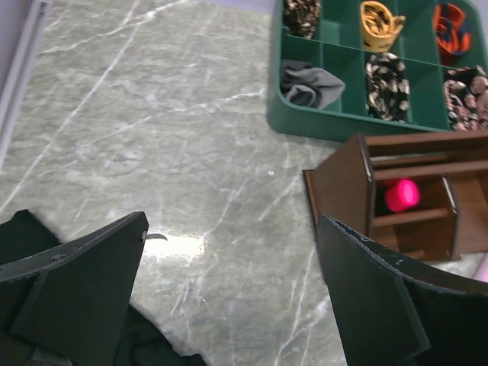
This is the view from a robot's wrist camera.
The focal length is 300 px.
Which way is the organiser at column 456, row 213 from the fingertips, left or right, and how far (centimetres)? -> My estimate is 22.1 cm right.
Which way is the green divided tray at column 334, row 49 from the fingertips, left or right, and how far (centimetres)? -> My estimate is 12.6 cm right.
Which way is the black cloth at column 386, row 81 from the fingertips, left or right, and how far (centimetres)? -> My estimate is 20.4 cm right.
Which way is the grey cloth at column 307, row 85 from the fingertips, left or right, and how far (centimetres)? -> My estimate is 8.0 cm right.
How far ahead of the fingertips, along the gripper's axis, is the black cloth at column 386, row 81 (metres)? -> That'd be 0.297 m.
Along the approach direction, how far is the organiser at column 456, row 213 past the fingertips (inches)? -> That'd be 3.6 in.
